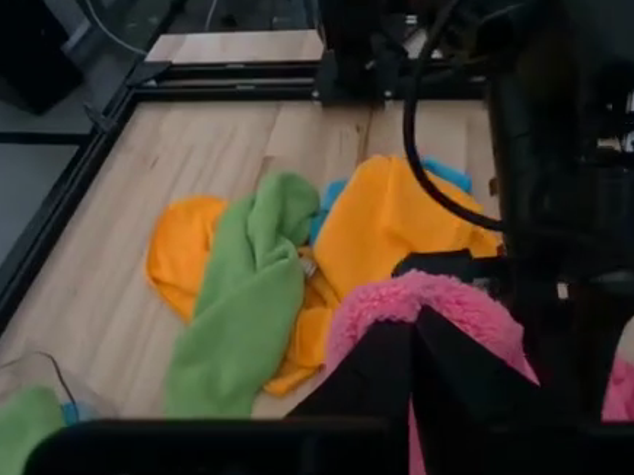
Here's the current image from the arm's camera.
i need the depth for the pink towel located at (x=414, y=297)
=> 10 cm.
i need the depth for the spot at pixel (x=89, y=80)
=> 228 cm.
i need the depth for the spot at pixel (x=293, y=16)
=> 228 cm.
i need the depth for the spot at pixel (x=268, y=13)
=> 234 cm.
